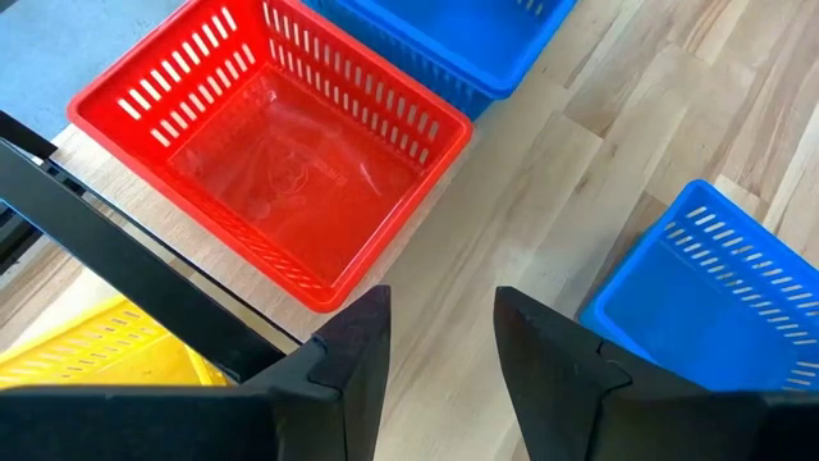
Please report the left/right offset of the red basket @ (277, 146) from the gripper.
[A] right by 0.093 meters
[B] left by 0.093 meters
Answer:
[B]
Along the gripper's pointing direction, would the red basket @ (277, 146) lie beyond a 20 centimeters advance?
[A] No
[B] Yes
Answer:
[A]
